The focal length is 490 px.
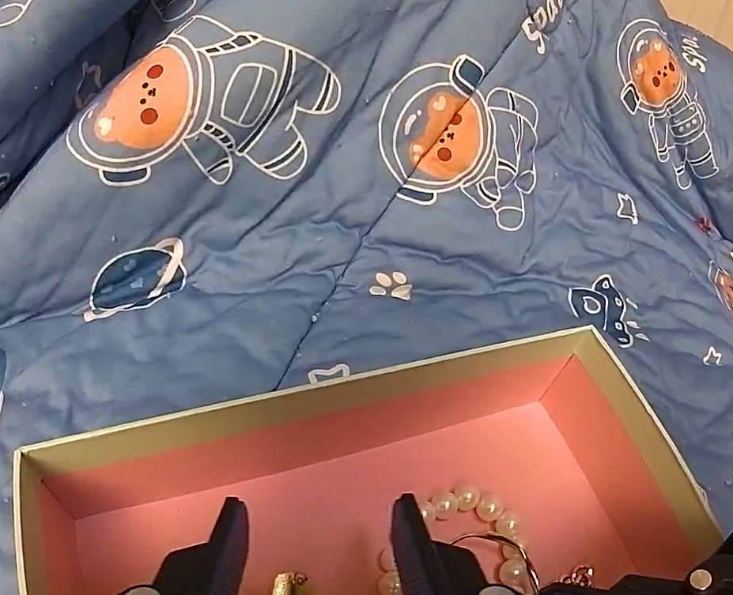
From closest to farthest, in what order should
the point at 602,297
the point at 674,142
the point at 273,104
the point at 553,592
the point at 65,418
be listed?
the point at 553,592 < the point at 65,418 < the point at 273,104 < the point at 602,297 < the point at 674,142

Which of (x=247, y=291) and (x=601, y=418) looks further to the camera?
(x=247, y=291)

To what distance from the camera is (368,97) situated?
21.8cm

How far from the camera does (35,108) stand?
0.174m

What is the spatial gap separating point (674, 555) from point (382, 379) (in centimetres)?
12.9

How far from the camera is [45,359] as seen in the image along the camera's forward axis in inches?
6.53

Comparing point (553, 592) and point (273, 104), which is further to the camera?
point (273, 104)

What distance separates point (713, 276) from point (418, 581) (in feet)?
1.234

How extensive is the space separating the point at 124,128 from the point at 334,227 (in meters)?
0.109

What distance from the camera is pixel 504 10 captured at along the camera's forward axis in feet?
0.738

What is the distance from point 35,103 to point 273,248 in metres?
0.137

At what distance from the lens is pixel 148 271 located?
207 millimetres

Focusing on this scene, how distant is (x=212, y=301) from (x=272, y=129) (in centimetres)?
8.1

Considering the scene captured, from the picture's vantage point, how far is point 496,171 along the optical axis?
0.828 feet

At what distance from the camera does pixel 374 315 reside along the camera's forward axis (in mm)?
220

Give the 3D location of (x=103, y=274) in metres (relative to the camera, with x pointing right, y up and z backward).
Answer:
(-0.116, 0.014, -0.194)

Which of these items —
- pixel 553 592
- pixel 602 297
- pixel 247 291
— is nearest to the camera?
pixel 553 592

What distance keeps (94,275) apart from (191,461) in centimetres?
11.0

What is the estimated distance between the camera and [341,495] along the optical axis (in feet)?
0.512

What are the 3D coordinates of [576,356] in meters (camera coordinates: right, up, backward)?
(0.085, -0.021, -0.182)

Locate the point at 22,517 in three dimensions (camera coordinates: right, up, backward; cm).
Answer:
(-8.2, -4.9, -8.5)

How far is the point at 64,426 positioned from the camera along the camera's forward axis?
148 mm

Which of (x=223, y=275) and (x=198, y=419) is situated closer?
(x=198, y=419)
